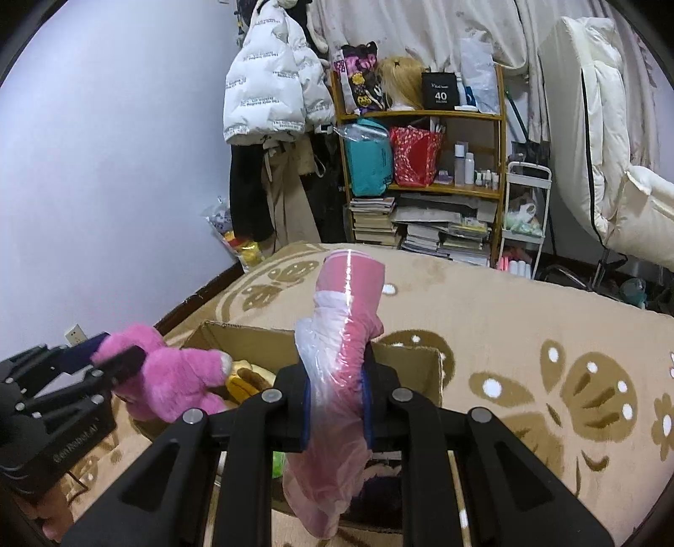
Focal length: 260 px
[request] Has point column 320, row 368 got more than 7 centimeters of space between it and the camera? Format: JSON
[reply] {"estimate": true}
